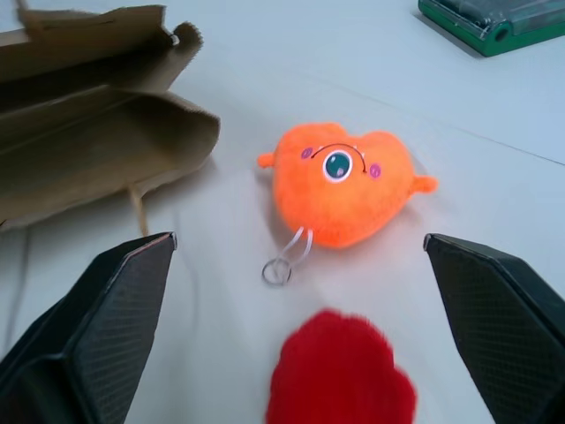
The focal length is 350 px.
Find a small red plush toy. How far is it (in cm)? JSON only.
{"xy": [336, 375], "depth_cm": 14.1}
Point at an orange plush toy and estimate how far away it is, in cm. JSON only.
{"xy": [342, 185], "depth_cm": 18.5}
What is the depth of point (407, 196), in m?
0.202
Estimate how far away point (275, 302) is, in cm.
18.8
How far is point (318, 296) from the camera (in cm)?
18.8
